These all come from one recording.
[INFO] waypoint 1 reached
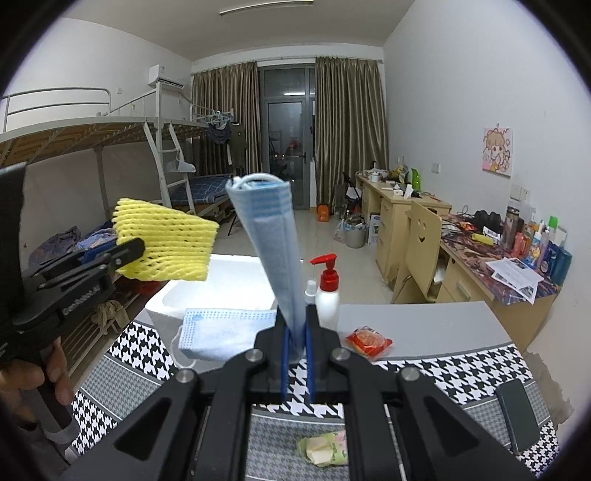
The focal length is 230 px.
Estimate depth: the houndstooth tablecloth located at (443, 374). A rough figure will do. 306 mm
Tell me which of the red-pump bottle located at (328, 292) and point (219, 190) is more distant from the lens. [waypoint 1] point (219, 190)
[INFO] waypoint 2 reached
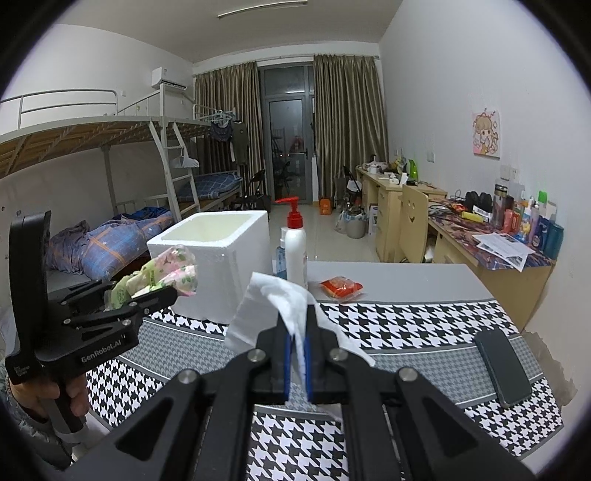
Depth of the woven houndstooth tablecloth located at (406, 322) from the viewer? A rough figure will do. 362 mm
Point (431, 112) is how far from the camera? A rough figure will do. 1571 mm
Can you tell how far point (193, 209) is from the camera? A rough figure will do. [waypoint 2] 2075 mm
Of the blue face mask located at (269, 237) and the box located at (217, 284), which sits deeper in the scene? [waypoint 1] the box
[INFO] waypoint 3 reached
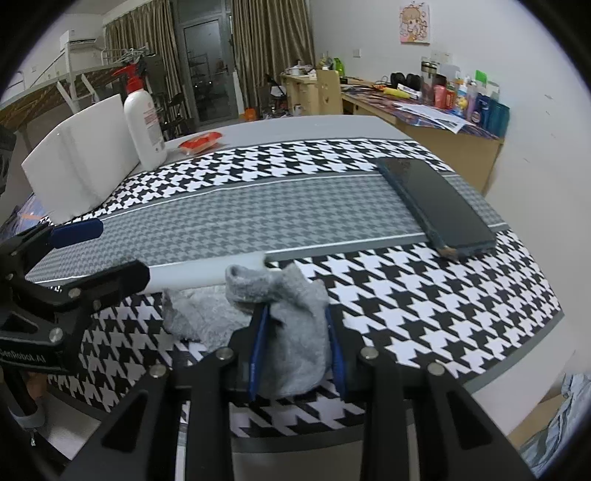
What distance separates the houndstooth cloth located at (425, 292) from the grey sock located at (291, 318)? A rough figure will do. 96 mm
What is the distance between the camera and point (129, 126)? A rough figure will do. 244 mm
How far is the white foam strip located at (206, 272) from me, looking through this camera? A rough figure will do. 150 mm
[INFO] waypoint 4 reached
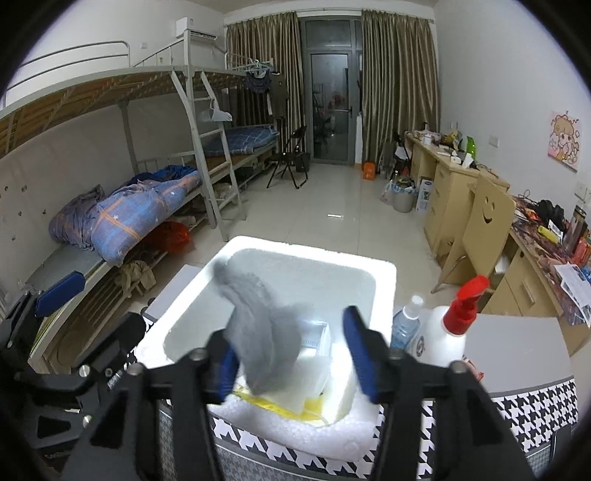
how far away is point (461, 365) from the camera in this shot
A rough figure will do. 65 mm
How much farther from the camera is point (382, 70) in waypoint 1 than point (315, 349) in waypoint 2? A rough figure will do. 2597 mm
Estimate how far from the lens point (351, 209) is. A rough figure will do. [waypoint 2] 2602 mm
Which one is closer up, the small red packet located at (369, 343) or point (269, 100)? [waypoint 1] the small red packet located at (369, 343)
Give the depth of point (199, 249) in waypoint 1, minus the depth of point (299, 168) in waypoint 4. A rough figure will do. -2911 mm
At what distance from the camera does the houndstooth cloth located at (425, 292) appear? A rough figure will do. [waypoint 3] 138 mm
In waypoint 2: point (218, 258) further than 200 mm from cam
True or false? true
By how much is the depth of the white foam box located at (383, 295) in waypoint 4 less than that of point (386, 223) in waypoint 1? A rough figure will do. 1675 mm
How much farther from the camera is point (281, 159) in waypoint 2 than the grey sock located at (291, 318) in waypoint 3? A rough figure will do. 3675 mm
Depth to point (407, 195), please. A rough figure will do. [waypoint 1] 1669 mm
